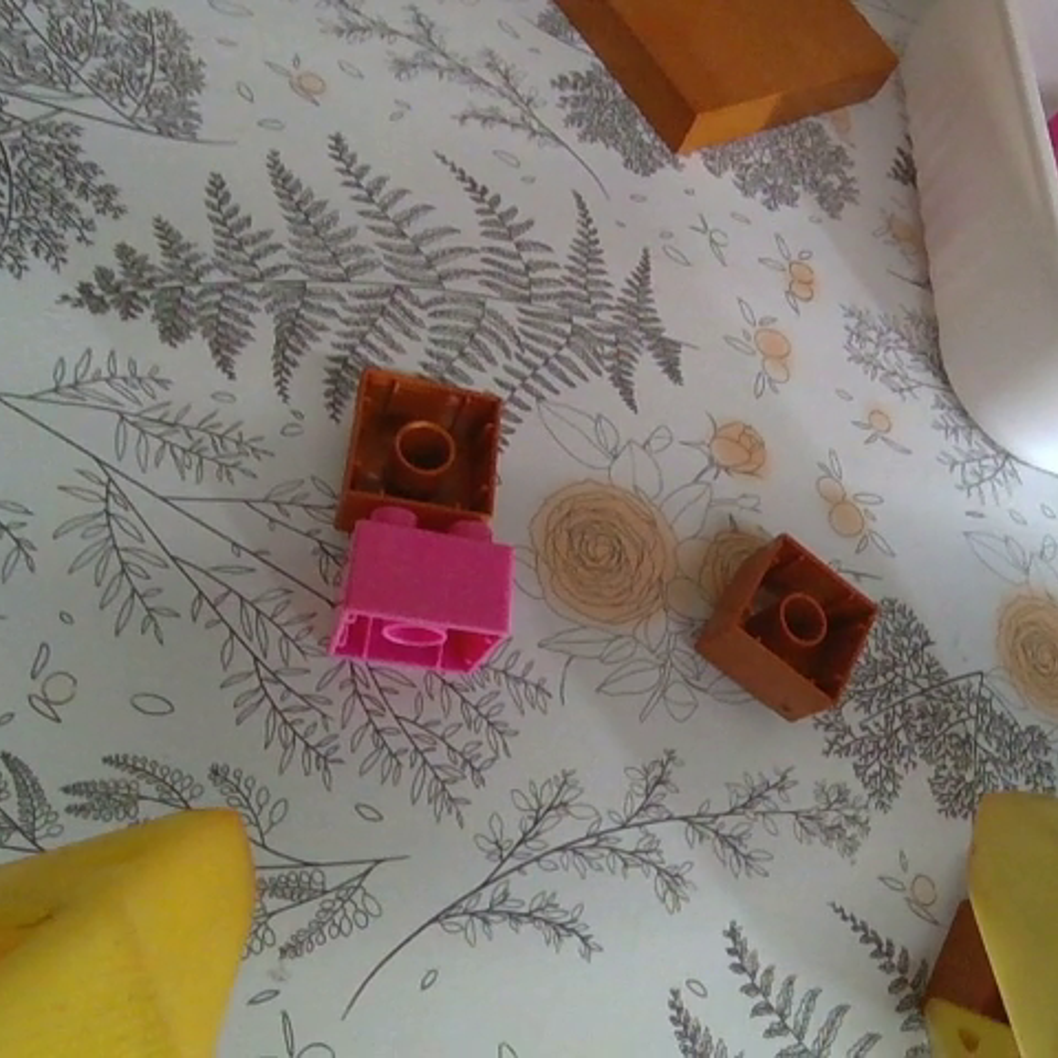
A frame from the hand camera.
(1) Would the gripper, opening to 2 centimeters, be too small for the pink lego located at 426,596? Answer yes or no.
Solution: yes
(2) Looking at the picture, would you say the orange lego located at 422,457 is left or right of the brown lego located at 790,627?
Solution: left
(3) Would the gripper, opening to 2 centimeters, be wide enough for the brown lego located at 790,627? Answer yes or no.
Solution: no
(4) Seen from the wrist camera, is moving the brown lego located at 790,627 toward the pink lego located at 426,596 a move to the right or to the left?
Solution: left
(5) To bring the brown lego located at 790,627 over to the orange lego located at 422,457, does the robot need to move it down or up in the image?
Solution: up
